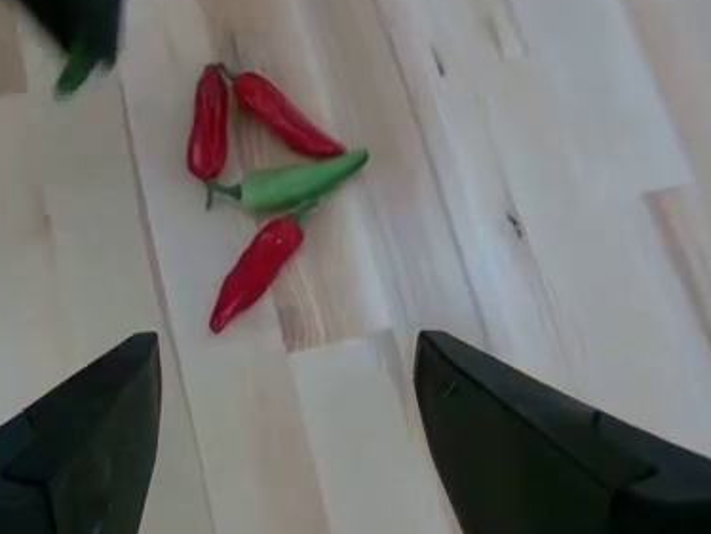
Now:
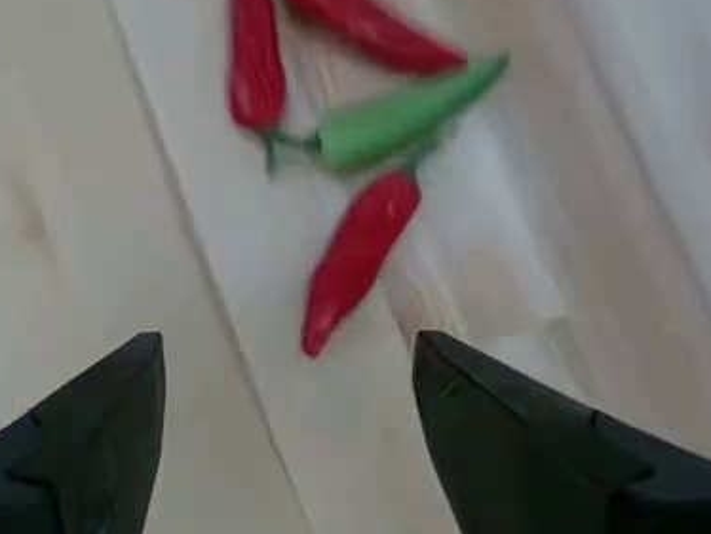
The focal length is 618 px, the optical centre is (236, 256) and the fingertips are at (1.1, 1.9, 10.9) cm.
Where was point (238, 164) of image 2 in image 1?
[188, 199]
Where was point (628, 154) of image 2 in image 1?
[445, 227]
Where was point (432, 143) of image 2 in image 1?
[315, 202]
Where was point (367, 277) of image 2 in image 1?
[262, 285]
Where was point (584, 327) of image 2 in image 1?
[403, 338]
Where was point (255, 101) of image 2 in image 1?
[204, 159]
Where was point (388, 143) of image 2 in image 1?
[287, 198]
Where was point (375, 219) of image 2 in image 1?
[270, 247]
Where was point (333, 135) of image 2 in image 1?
[250, 188]
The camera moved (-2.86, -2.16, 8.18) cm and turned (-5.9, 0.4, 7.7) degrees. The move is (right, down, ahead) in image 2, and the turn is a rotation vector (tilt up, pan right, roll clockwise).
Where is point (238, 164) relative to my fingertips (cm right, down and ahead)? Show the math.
In image 1: (188, 199)
Lens distortion: small
Without the rotation = (188, 199) rotated by (5.9, -0.4, -7.7) degrees = (171, 142)
Disparity in x = 171 - 238 = -67 px
Pixels from centre = 171 - 236 = -65 px
Depth = (focal length * move right - pixels from centre * move ahead) / disparity = (618 * (-2.86) - (-65) * 8.18) / (-67) = (-1767.48 - (-531.7)) / (-67) = -1235.78 / (-67) = 18.4 cm
Right of the camera = (x - centre x) * depth / focal length = (238 - 236) * 18.4 / 618 = 0.1 cm
Down from the camera = (y - centre y) * depth / focal length = (164 - 256) * 18.4 / 618 = -2.7 cm
Offset = (right, down, depth) - fingertips = (0.1, -2.7, 18.4) - (1.1, 1.9, 10.9) = (-1.0, -4.6, 7.5) cm
Would closing now pinch that exact spot? no
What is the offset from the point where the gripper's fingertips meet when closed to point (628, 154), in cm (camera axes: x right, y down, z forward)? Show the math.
In image 1: (445, 227)
Lens distortion: small
Without the rotation = (445, 227) rotated by (5.9, -0.4, -7.7) degrees = (433, 135)
Disparity in x = 433 - 628 = -195 px
Pixels from centre = 433 - 236 = 197 px
Depth = (focal length * move right - pixels from centre * move ahead) / disparity = (618 * (-2.86) - 197 * 8.18) / (-195) = (-1767.48 - 1611.46) / (-195) = -3378.94 / (-195) = 17.3 cm
Right of the camera = (x - centre x) * depth / focal length = (628 - 236) * 17.3 / 618 = 11.0 cm
Down from the camera = (y - centre y) * depth / focal length = (154 - 256) * 17.3 / 618 = -2.9 cm
Offset = (right, down, depth) - fingertips = (11.0, -2.9, 17.3) - (1.1, 1.9, 10.9) = (9.9, -4.8, 6.4) cm
Would closing now pinch that exact spot? no
